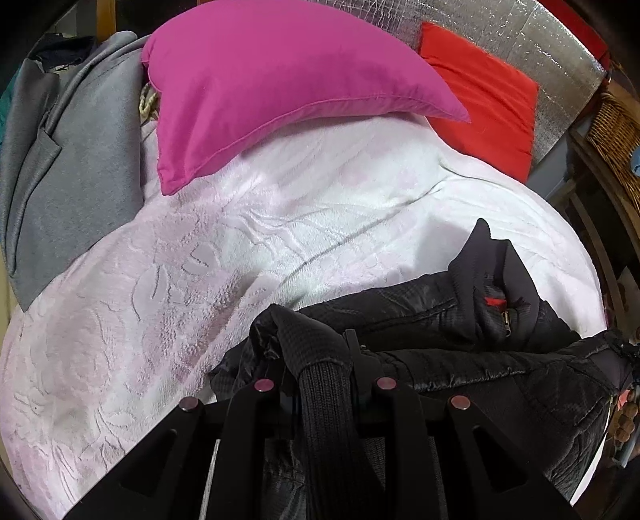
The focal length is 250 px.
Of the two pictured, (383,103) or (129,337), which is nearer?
(129,337)

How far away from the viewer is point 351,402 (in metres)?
0.07

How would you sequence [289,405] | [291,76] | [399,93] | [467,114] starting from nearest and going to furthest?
[289,405], [291,76], [399,93], [467,114]

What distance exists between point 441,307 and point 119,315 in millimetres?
298

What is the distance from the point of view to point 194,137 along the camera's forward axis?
149 millimetres

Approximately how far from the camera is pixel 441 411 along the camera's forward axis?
0.07 m

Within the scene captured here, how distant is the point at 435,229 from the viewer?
28.0cm

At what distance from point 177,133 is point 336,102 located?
0.14 m

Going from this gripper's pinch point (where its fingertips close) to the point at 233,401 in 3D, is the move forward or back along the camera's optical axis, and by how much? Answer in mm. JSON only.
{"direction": "back", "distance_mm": 63}

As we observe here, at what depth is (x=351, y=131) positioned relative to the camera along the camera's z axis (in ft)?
0.88

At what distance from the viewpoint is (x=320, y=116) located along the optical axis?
0.692 ft

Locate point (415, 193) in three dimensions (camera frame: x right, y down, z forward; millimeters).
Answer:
(129, -111, 303)

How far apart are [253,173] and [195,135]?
125mm

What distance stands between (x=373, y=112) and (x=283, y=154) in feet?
0.39

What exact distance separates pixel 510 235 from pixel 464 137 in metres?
0.27

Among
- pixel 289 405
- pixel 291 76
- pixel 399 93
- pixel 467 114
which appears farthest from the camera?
pixel 467 114

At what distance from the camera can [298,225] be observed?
254mm

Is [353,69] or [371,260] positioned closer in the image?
[353,69]

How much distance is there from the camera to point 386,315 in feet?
0.61

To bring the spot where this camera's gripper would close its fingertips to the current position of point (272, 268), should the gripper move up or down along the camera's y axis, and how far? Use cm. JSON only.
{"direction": "up", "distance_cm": 4.1}

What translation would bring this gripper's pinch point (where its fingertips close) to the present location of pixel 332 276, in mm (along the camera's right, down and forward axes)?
(11, -33, 95)

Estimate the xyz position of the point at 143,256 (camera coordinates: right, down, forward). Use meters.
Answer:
(-0.184, -0.019, 0.209)

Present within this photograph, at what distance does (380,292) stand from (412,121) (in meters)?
0.27

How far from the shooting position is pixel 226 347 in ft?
0.58

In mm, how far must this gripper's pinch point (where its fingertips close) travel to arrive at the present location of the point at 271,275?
103

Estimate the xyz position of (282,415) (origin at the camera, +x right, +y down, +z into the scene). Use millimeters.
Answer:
(-12, 44, 68)

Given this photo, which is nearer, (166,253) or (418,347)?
(418,347)
